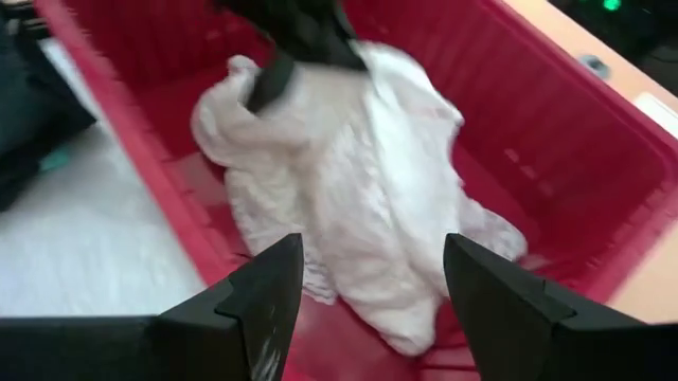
Input: from the fingertips, is the white cloth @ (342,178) under 60 centimetres away
Yes or no?
Output: Yes.
